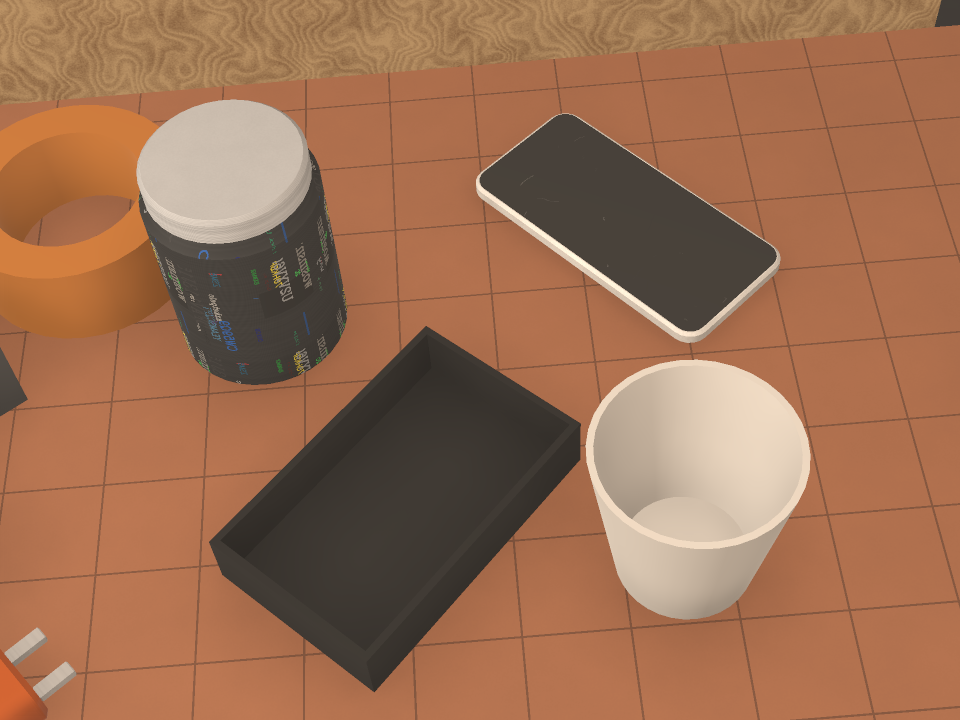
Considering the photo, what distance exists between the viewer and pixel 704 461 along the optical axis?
2.155 ft

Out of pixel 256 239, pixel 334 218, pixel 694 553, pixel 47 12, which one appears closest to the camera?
pixel 694 553

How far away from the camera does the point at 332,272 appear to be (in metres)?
0.70

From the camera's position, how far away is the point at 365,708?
0.63 m

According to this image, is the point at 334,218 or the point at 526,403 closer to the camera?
the point at 526,403

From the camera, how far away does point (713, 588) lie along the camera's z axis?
0.61 m

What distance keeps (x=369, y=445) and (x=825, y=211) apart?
26.9 cm

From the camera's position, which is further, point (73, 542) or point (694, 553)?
point (73, 542)

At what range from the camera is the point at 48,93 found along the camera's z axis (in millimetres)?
1317

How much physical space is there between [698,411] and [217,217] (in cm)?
21.9

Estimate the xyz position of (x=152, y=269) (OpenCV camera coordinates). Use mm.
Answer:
(-161, -45, 739)

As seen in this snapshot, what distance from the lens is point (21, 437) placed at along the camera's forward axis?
718mm

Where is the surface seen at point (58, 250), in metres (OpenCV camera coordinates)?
(-0.203, -0.053, 0.723)

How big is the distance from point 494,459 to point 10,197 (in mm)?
290

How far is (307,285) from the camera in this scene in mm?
683

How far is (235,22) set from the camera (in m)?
1.27

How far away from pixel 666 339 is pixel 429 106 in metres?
0.20
